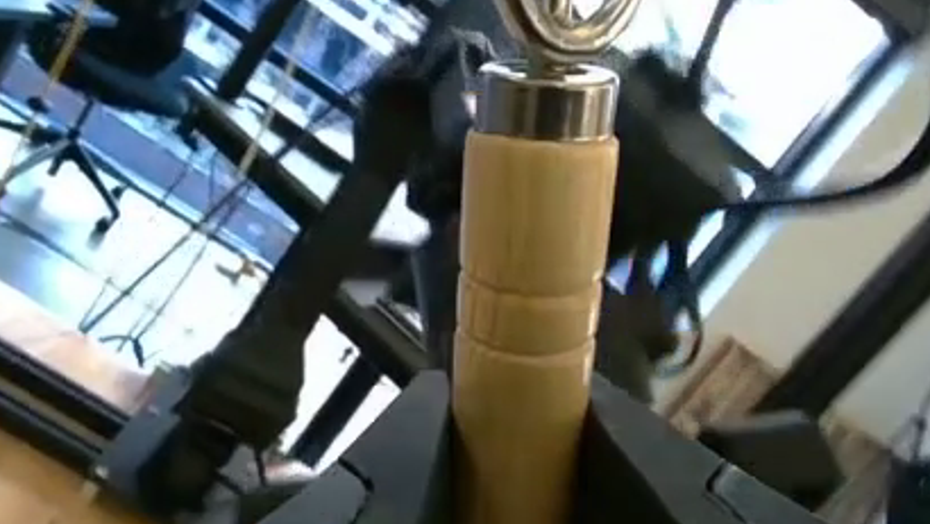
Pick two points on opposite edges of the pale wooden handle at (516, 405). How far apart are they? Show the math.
Physical size: about 1.6 cm
Edges: (454, 402), (583, 410)
Size in the image = sqrt((583 - 454)^2 + (410 - 402)^2) = 129 px
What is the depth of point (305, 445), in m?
1.788
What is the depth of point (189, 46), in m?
2.840
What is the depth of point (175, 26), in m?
2.733
